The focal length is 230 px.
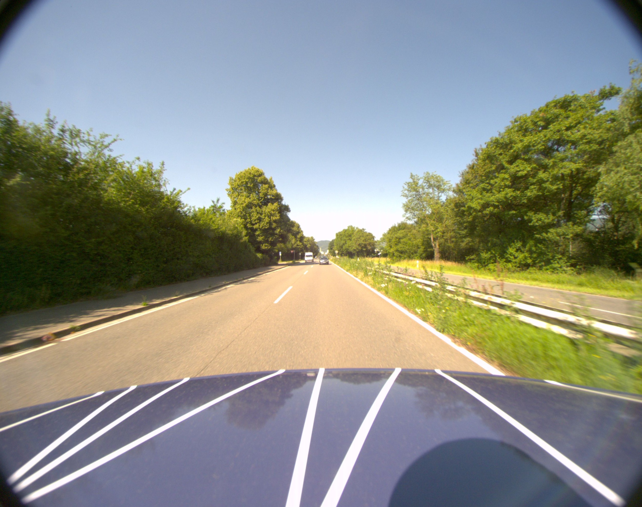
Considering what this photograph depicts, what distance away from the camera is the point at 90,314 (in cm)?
670

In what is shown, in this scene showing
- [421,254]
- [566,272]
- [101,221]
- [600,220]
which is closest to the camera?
[101,221]

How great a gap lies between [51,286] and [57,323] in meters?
2.14

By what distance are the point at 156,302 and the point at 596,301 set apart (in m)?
16.6

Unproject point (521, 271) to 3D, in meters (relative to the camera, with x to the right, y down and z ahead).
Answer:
(16.98, 1.33, 19.22)

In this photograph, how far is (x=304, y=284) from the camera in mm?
12917

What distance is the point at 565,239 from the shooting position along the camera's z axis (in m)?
15.6

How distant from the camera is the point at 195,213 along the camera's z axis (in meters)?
16.4

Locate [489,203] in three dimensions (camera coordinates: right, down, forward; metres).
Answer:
(13.95, -4.35, 18.83)

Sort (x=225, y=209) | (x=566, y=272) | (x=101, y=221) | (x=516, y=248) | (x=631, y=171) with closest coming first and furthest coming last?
1. (x=101, y=221)
2. (x=631, y=171)
3. (x=566, y=272)
4. (x=516, y=248)
5. (x=225, y=209)

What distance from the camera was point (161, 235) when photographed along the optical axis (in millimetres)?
12002

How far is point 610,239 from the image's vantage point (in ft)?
67.8

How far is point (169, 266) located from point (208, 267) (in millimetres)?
3609

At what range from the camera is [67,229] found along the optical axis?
785cm

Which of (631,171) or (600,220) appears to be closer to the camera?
(631,171)

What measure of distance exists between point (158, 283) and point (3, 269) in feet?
19.1

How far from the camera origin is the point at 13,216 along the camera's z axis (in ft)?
20.1

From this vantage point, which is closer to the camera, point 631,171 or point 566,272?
point 631,171

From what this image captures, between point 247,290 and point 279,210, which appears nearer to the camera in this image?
point 247,290

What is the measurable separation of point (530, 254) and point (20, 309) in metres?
27.3

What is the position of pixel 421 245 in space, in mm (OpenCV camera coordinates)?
(23968, -2512, 54496)

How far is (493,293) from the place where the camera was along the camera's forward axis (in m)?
9.63

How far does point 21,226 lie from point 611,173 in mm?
23445
